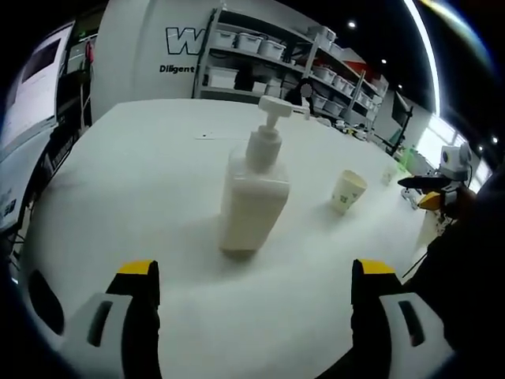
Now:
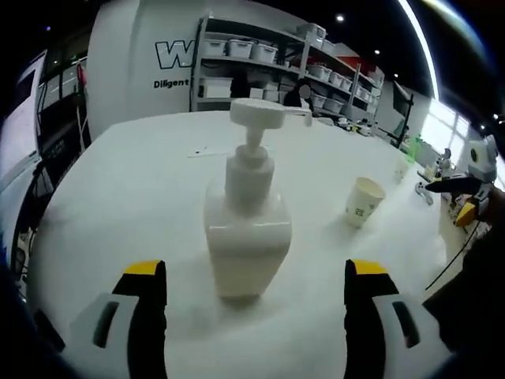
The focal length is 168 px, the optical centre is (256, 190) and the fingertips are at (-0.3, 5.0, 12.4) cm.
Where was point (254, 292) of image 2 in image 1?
[252, 247]
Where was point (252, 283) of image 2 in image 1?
[254, 233]
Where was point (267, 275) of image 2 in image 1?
[267, 225]
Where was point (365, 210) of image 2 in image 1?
[349, 197]
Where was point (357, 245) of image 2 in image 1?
[340, 228]
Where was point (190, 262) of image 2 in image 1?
[196, 223]
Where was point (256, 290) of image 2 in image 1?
[254, 244]
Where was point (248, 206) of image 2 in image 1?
[262, 166]
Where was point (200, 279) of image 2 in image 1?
[204, 236]
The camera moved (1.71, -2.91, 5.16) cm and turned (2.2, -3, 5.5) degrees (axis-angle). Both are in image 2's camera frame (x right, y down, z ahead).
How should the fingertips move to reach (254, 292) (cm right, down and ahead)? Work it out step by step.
Same point in image 1: (252, 247)
Lens distortion: too large to triangulate
Depth: about 17.0 cm
Right of the camera: about -0.3 cm
Down from the camera: about 11.9 cm
Offset = (right, down, depth) - fingertips = (-0.3, 11.9, 17.0) - (-0.3, 5.0, 12.4) = (0.0, 6.9, 4.6) cm
Between the fingers? no
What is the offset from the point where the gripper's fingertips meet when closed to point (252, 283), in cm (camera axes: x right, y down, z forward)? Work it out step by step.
Same point in image 1: (254, 233)
Lens distortion: too large to triangulate
Depth: about 14.5 cm
Right of the camera: about -0.4 cm
Down from the camera: about 9.0 cm
Offset = (right, down, depth) - fingertips = (-0.4, 9.0, 14.5) - (-0.3, 5.0, 12.4) = (-0.1, 4.0, 2.1) cm
Between the fingers? no
